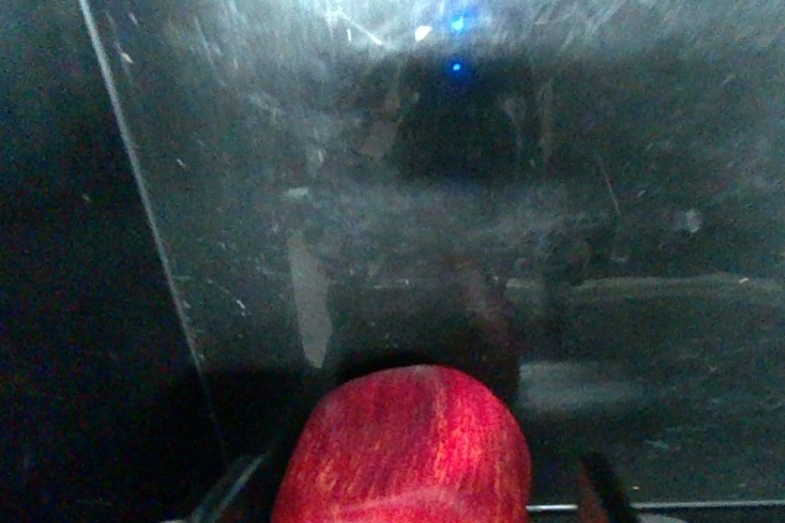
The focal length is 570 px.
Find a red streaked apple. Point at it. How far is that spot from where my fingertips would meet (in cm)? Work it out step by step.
Where the fingertips would meet: at (425, 470), depth ≈ 16.4 cm
Red streaked apple: at (398, 468), depth ≈ 12.5 cm
Forward = object depth − fingertip depth = 12.5 − 16.4 = -3.9 cm
Right of the fingertips ≈ -0.3 cm
Down from the fingertips ≈ -1.5 cm
Total distance = √(forward² + right² + down²) = √((-3.9)² + (-0.3)² + (-1.5)²) = 4.2 cm
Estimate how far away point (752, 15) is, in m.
0.13
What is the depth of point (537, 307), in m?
0.17
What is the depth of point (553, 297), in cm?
16.5
